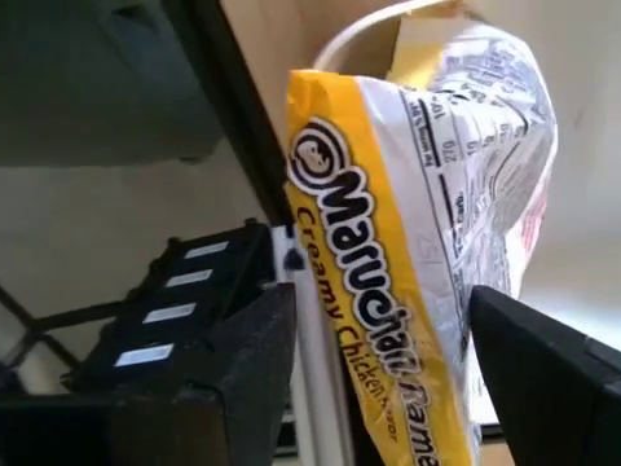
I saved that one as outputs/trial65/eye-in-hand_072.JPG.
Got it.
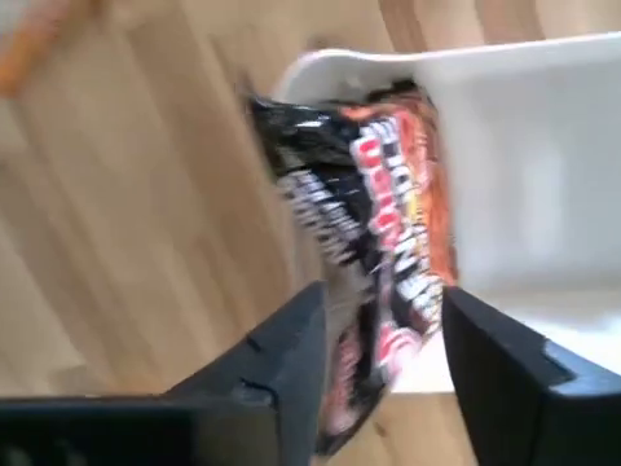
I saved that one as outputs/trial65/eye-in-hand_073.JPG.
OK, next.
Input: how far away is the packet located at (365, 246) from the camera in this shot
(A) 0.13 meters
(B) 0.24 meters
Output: A
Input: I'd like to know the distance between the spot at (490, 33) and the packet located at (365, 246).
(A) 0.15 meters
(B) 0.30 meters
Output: A
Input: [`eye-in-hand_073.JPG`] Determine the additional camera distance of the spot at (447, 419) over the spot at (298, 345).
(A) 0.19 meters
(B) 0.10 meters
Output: A
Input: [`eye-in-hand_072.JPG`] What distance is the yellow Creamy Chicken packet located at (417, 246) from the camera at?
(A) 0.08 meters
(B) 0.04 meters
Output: A
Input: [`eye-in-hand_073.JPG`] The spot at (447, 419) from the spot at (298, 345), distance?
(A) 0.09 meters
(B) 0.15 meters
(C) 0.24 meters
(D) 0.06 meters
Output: C
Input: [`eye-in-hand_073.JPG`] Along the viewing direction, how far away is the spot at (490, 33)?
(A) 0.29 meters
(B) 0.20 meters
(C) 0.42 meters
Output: B
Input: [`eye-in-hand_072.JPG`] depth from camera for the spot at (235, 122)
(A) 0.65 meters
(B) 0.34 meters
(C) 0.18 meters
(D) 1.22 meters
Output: C
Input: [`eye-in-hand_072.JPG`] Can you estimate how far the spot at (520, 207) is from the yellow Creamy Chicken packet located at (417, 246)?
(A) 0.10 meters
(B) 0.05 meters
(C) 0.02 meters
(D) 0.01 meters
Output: B
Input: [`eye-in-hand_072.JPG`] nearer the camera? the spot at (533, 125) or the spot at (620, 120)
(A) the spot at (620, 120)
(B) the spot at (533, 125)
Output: B
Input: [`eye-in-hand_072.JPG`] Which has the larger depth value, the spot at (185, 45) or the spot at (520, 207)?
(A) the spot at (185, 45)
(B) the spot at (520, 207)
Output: A
